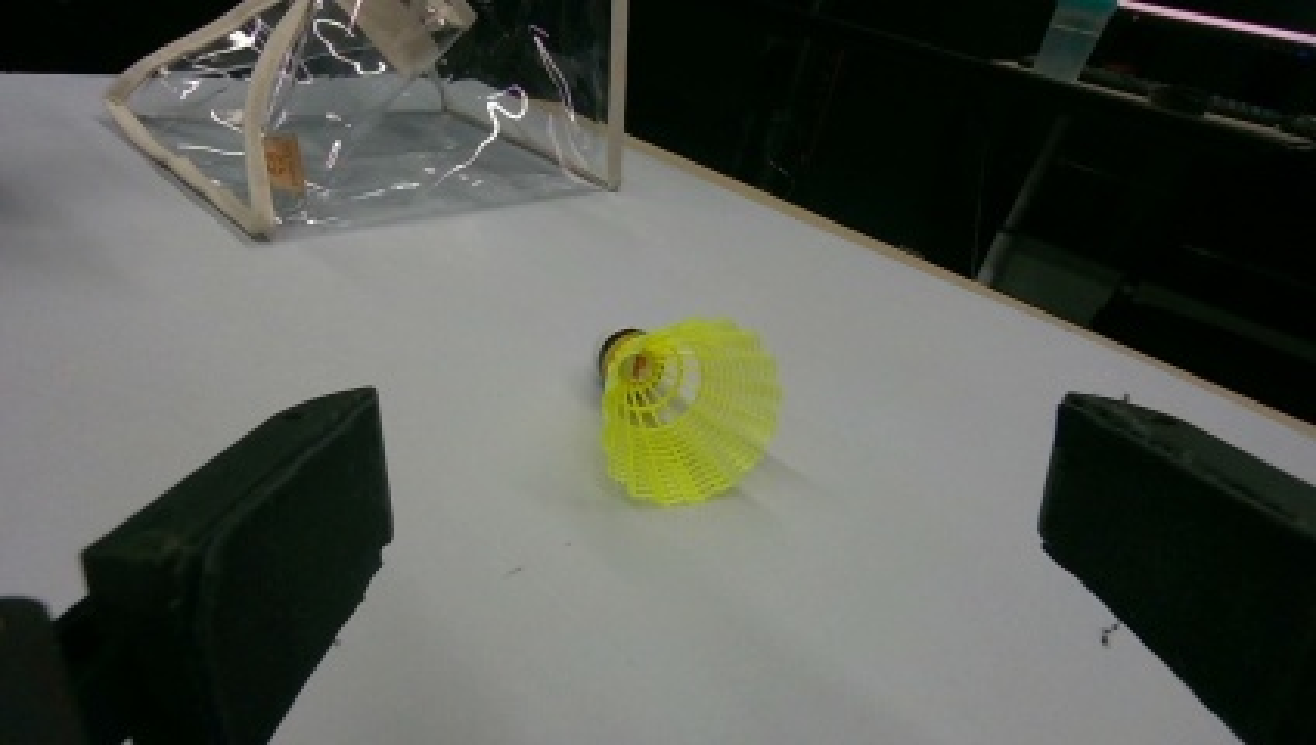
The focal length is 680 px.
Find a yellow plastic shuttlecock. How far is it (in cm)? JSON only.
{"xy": [693, 392], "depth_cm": 27.4}
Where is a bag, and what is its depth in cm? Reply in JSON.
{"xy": [432, 100], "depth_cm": 56.8}
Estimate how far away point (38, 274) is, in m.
0.269
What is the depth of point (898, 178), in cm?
180.3
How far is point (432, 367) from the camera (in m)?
0.268
